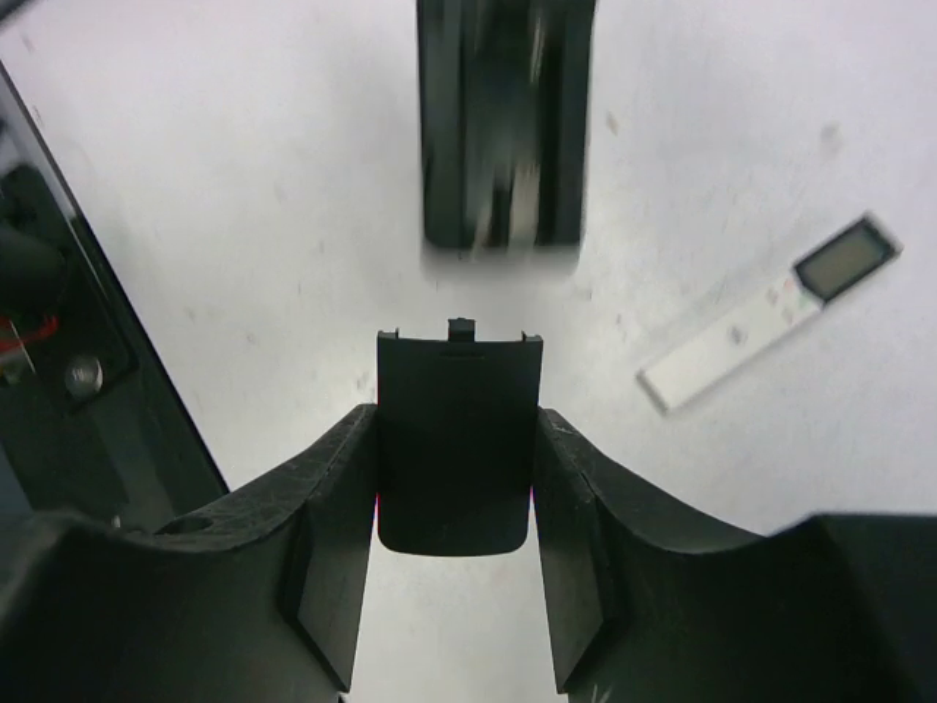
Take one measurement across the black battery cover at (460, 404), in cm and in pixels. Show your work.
Real span: about 6.1 cm
Endpoints: (460, 320), (460, 555)
Apparent span = 555 - 320 = 235 px
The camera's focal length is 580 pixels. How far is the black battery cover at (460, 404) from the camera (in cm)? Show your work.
Distance from the camera = focal length * real span / apparent span = 580 * 6.1 / 235 = 15.1 cm
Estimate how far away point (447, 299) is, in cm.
37.5
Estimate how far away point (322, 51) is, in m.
0.419
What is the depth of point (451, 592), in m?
0.349
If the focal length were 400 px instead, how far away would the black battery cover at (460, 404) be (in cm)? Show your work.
Distance from the camera = focal length * real span / apparent span = 400 * 6.1 / 235 = 10.4 cm
